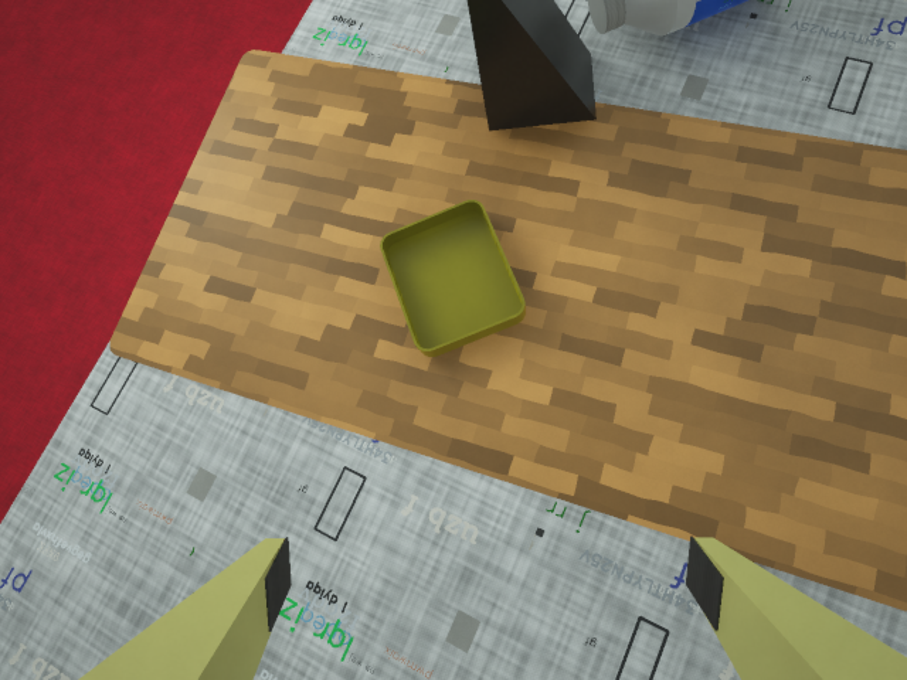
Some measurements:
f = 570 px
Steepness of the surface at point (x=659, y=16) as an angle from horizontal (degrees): 88
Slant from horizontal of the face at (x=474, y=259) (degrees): 0
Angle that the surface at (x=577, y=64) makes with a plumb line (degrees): 28
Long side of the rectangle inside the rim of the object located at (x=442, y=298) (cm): 8
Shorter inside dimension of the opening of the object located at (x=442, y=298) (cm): 7
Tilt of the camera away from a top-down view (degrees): 18
